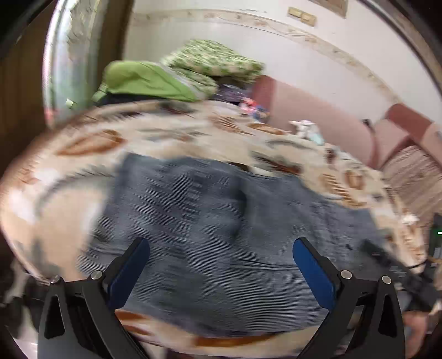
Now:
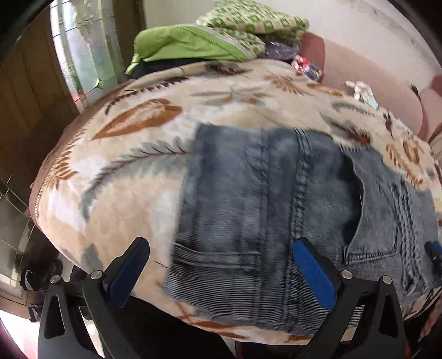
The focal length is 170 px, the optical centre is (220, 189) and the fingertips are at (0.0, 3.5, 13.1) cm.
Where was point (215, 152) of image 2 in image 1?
[130, 173]
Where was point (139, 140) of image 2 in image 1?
[88, 162]
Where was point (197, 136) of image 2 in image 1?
[123, 161]
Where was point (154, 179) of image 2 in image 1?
[92, 193]
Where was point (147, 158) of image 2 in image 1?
[92, 178]
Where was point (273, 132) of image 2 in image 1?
[176, 160]
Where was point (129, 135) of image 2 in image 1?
[82, 157]
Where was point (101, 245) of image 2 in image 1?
[46, 237]
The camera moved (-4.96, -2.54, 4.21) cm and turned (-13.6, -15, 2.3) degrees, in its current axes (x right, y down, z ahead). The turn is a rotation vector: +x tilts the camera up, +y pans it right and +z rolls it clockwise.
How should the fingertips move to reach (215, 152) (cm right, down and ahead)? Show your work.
In image 1: (130, 173)
Lens distortion: too large to triangulate
Depth ≈ 13.9 cm
Right of the camera = (x − centre x) × depth / focal length = (215 − 220) × 13.9 / 170 = -0.4 cm
Down from the camera = (y − centre y) × depth / focal length = (152 − 189) × 13.9 / 170 = -3.0 cm
From the fingertips = (right, down, depth) − fingertips = (-0.4, -3.0, 13.9) − (0.0, 3.5, 13.1) = (-0.4, -6.5, 0.8) cm
Would the fingertips close on that exact spot? no
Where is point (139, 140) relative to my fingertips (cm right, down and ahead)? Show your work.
In image 1: (88, 162)
Lens distortion: too large to triangulate
Depth ≈ 20.9 cm
Right of the camera ≈ -11.1 cm
Down from the camera ≈ -6.9 cm
From the fingertips = (right, down, depth) − fingertips = (-11.1, -6.9, 20.9) − (0.0, 3.5, 13.1) = (-11.1, -10.4, 7.8) cm
Would the fingertips close on that exact spot? no
